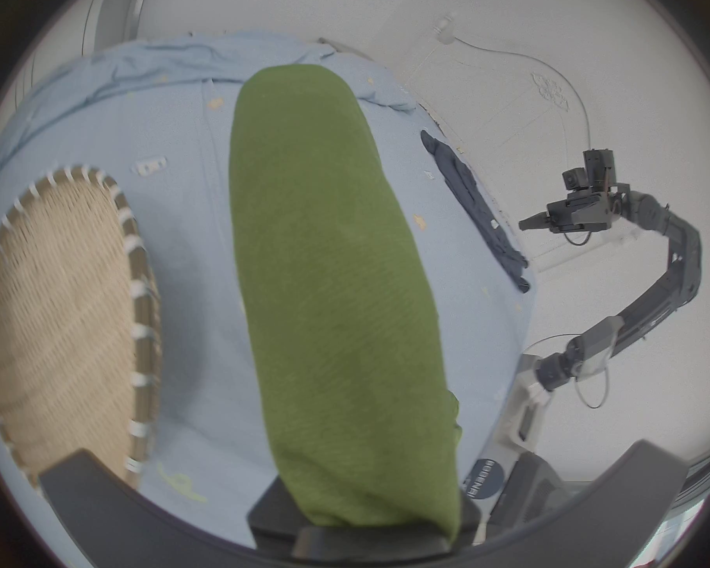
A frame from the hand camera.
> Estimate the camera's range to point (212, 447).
Roughly 12.3 cm from the viewpoint.
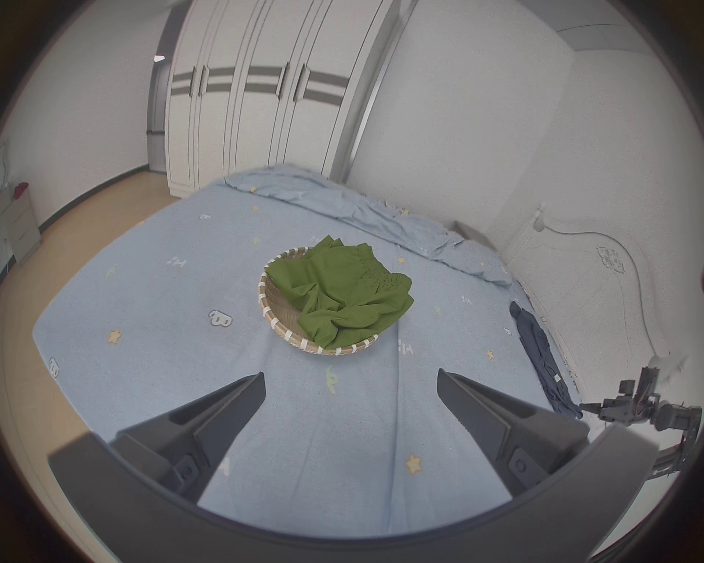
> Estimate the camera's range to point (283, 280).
Roughly 34.1 cm from the viewpoint.
